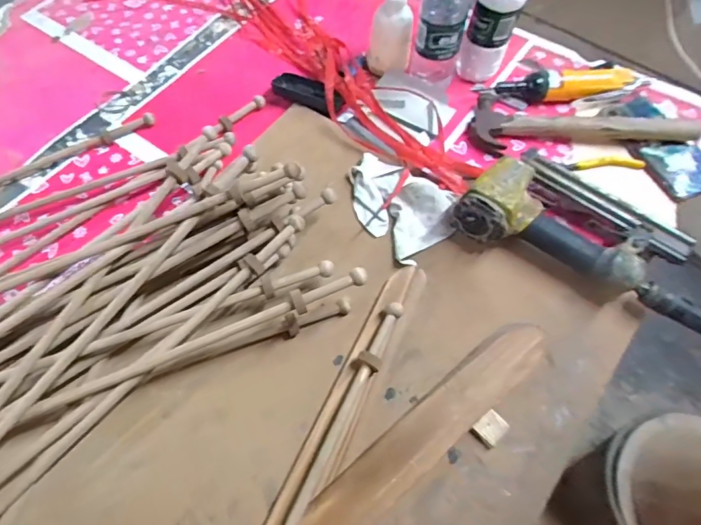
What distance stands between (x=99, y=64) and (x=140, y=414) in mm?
566

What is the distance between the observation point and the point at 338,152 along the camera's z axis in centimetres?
62.7

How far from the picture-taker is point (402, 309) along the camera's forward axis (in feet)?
1.634

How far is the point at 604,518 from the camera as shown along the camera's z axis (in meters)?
0.851

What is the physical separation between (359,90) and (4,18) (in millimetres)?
632

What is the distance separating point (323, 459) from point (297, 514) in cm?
5.1

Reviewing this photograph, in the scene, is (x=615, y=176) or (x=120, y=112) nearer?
(x=615, y=176)

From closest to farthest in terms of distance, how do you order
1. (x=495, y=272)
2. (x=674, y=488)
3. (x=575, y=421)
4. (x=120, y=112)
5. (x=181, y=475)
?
(x=181, y=475)
(x=575, y=421)
(x=495, y=272)
(x=120, y=112)
(x=674, y=488)

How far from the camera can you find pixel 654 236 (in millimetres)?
539

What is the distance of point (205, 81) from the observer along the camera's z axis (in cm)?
70.1

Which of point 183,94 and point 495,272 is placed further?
point 183,94

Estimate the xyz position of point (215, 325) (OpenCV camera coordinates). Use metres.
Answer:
(-0.151, 0.070, 0.506)

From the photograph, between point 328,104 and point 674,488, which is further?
point 674,488

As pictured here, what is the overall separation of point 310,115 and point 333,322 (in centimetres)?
30.1

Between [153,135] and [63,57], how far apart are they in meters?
0.238

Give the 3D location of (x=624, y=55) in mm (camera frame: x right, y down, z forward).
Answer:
(734, -561, 1334)

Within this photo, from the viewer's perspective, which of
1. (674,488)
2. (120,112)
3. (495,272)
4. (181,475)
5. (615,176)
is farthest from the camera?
(674,488)

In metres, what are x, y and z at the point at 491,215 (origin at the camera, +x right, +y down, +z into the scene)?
(0.147, -0.050, 0.508)

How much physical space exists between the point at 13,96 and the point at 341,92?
500 millimetres

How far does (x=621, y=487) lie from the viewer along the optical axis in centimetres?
79.4

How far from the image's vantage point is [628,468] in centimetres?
79.9

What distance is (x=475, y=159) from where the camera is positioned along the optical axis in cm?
63.9

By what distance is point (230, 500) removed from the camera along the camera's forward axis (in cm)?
42.6
